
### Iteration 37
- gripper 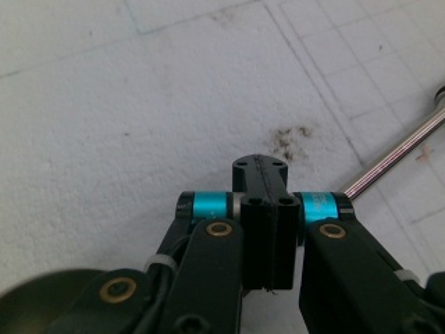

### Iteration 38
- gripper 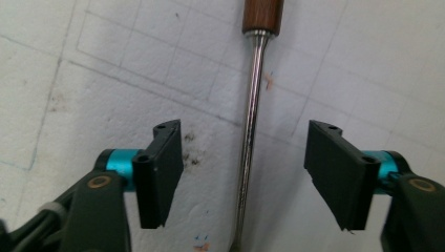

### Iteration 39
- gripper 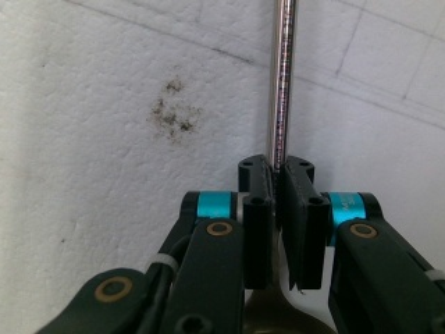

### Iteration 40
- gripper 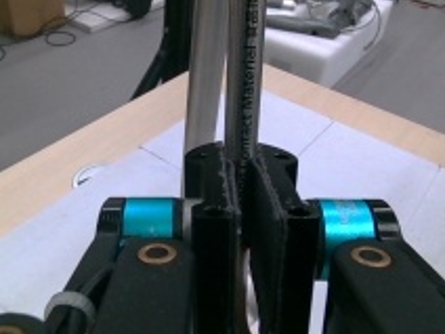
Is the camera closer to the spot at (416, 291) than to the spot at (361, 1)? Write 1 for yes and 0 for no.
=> 1
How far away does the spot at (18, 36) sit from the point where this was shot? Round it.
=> approximately 204 centimetres
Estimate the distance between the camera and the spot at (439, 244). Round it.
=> approximately 41 centimetres
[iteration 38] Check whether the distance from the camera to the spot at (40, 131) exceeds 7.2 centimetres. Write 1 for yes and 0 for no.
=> 1
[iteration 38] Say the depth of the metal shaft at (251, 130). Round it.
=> approximately 11 centimetres
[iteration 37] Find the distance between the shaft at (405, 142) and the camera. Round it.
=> approximately 12 centimetres
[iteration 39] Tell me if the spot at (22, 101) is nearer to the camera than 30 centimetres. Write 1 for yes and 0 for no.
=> 1
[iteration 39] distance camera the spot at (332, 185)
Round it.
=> approximately 10 centimetres
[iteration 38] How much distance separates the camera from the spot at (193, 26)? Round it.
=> approximately 11 centimetres
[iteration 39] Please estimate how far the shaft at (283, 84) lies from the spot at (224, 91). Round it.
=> approximately 2 centimetres
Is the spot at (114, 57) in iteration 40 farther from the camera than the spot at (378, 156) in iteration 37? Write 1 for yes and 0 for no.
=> 1
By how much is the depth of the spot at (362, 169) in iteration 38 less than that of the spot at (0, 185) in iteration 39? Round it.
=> 5 centimetres
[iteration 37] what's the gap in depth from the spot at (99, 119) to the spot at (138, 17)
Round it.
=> approximately 2 centimetres
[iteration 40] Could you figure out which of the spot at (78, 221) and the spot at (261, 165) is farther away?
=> the spot at (78, 221)
